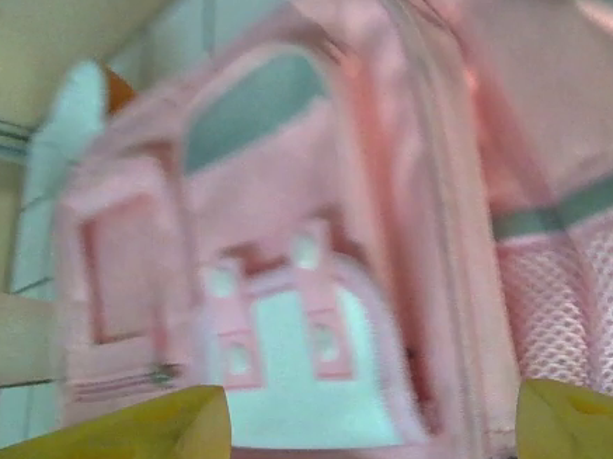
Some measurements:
Quick one: fingertip distance to the bag at (x=372, y=216), in centimetres? Return JSON. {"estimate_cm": 10.6}
